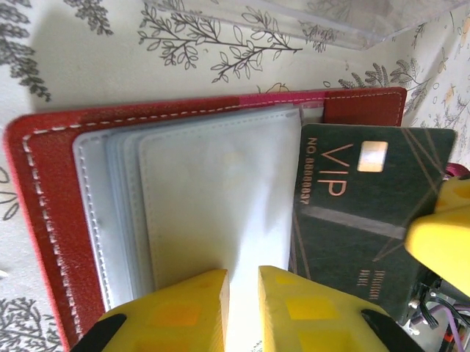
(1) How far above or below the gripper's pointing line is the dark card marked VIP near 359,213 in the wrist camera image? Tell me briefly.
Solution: Nudge it 1.2cm up.
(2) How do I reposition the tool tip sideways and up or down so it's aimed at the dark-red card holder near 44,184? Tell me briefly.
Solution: The move is 4.1cm left and 4.5cm up.
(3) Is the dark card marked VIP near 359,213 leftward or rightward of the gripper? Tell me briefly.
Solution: Right!
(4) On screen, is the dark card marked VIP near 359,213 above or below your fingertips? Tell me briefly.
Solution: In the image, the dark card marked VIP near 359,213 is above the fingertips.
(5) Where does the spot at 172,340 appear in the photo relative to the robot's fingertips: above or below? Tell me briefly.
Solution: The spot at 172,340 appears below the robot's fingertips in the photo.
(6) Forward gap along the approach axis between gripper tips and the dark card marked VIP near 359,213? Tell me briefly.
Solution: The dark card marked VIP near 359,213: 2.2cm.
